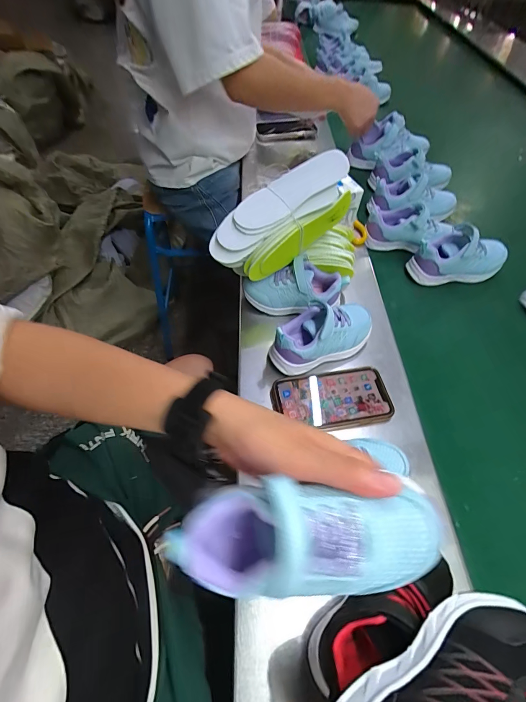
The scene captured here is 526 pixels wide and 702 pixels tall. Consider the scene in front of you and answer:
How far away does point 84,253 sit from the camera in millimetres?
1241

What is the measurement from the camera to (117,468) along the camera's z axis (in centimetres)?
47.6

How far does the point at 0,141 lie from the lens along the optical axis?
5.393 ft

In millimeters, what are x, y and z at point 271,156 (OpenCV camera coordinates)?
(24, -542, 913)

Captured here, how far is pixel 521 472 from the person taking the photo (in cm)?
42.3

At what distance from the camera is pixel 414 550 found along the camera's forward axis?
0.592 ft

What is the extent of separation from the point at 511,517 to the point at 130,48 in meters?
1.065

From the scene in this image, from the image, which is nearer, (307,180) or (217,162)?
(307,180)

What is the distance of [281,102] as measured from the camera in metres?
0.664

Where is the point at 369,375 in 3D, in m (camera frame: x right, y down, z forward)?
(0.149, 0.034, 0.455)

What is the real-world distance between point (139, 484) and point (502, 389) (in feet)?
1.876

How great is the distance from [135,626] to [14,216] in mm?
1193

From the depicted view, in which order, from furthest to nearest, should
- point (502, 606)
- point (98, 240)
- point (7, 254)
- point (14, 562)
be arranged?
point (98, 240) → point (7, 254) → point (502, 606) → point (14, 562)

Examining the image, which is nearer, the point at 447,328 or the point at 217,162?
the point at 447,328

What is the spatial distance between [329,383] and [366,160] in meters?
0.666

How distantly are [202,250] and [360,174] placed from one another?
47.7 centimetres

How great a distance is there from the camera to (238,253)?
17.12 inches

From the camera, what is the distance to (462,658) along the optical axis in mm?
219

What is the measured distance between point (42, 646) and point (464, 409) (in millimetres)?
512

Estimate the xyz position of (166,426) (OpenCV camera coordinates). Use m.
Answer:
(-0.072, 0.056, 0.242)

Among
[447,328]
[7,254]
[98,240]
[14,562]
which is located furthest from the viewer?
[98,240]

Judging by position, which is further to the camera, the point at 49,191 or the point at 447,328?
the point at 49,191

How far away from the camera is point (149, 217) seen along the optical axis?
0.865m
